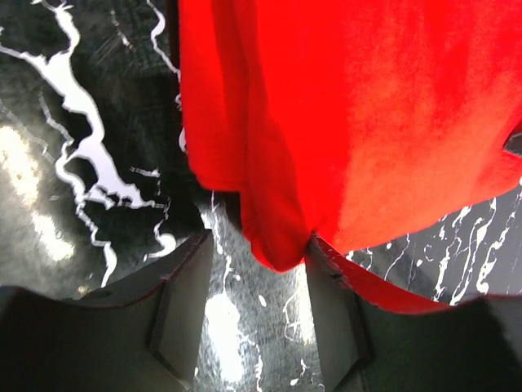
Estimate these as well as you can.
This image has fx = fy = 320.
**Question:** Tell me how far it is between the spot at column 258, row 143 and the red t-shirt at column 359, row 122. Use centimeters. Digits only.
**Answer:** 5.4

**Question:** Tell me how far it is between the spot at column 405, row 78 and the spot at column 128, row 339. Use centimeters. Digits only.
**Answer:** 16.5

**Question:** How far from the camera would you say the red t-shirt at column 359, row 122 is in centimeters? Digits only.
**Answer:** 15.4

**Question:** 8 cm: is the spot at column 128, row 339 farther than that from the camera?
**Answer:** No

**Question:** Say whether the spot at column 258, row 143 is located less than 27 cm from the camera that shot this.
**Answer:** Yes

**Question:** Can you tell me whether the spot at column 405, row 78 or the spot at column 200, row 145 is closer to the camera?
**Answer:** spot at column 200, row 145

